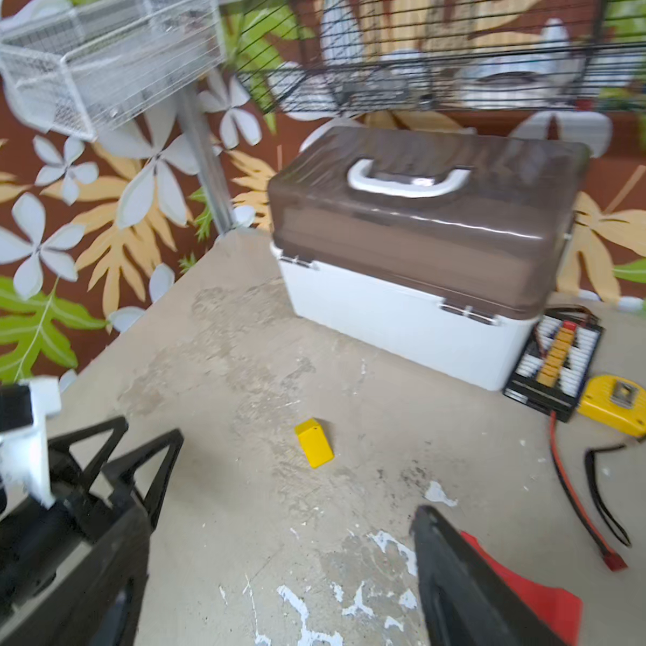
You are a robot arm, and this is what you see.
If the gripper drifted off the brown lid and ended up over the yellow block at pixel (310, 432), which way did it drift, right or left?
left
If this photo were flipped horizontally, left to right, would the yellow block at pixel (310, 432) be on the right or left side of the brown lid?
right
